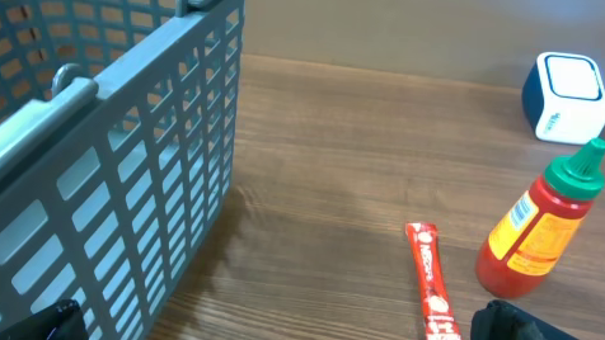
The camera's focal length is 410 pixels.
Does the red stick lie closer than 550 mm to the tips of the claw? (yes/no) Yes
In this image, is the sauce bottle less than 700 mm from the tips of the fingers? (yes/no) Yes
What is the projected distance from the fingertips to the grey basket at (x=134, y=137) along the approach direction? 134 mm
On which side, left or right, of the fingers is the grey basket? Left
